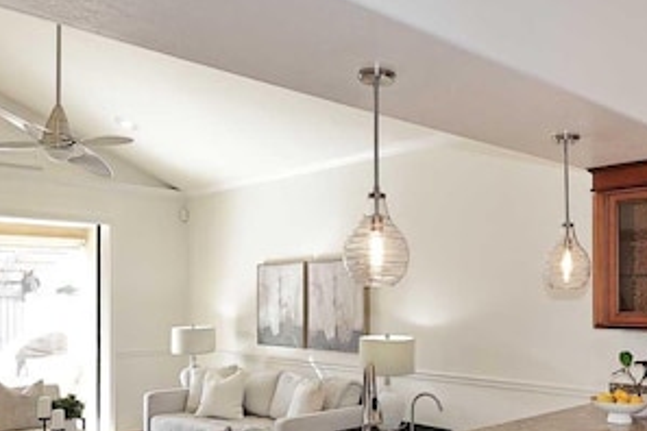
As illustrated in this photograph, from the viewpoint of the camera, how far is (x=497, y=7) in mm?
2196

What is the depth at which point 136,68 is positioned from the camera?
6.25m

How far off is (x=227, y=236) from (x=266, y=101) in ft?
9.16

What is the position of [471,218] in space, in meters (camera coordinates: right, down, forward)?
(1.16, 0.02, 5.18)

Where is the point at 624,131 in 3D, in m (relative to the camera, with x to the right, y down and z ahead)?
(1.36, -0.39, 2.92)

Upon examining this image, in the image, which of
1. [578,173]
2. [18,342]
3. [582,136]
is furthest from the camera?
[18,342]

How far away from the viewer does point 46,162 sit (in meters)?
7.93

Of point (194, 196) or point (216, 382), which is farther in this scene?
point (194, 196)

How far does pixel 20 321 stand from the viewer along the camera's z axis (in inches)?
313

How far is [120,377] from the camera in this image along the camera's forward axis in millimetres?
8293

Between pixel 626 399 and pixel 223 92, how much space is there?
4.25 meters

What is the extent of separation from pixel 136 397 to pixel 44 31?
4.20 m

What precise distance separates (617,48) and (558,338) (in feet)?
7.53

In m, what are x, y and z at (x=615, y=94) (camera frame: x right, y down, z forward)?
(1.18, -0.50, 2.62)

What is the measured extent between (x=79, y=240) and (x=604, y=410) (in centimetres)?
665

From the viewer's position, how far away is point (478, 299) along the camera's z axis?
5.05 metres

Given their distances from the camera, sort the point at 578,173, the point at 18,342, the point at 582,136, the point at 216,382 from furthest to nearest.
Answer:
the point at 18,342
the point at 216,382
the point at 578,173
the point at 582,136

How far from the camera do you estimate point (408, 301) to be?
5.77 meters

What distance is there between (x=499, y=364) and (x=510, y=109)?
2.67 m

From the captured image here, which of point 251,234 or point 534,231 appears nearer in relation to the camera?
point 534,231

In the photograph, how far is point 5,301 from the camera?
7877 mm

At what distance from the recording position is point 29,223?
26.5ft
